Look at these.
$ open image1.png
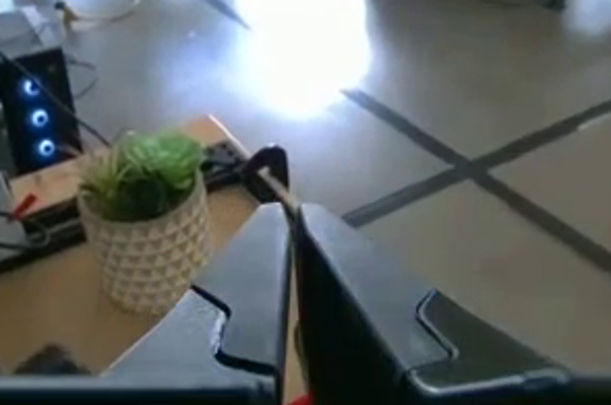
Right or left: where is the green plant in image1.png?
Left.

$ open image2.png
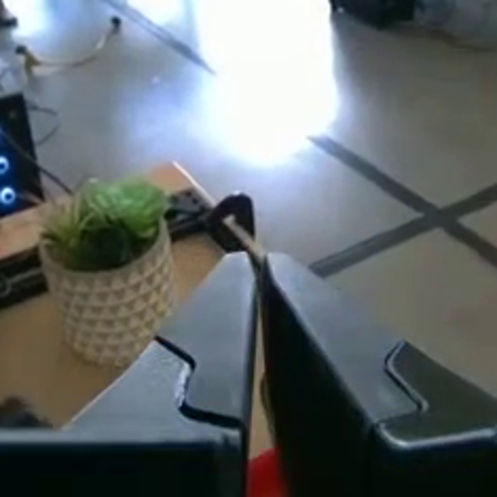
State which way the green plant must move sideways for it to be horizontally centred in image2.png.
Right.

